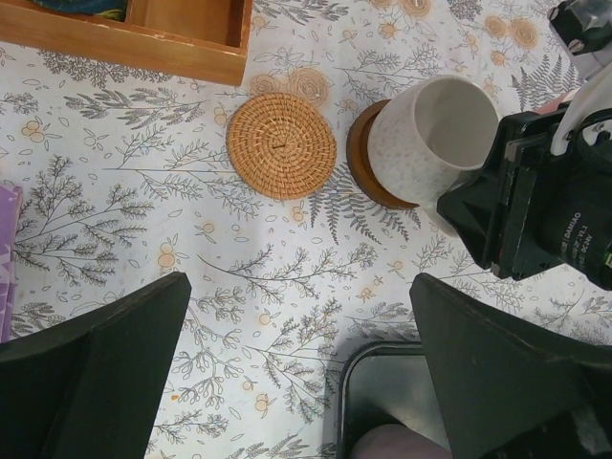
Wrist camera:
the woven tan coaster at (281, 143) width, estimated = 0.098 meters
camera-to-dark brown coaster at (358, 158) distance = 0.346 meters
